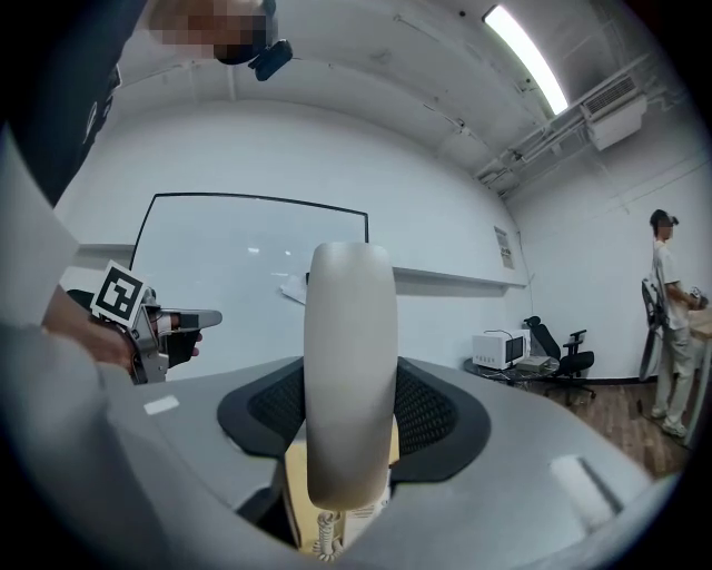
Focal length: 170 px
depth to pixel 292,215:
74.9 cm
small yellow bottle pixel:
not in view
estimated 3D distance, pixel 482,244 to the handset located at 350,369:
206.3 cm
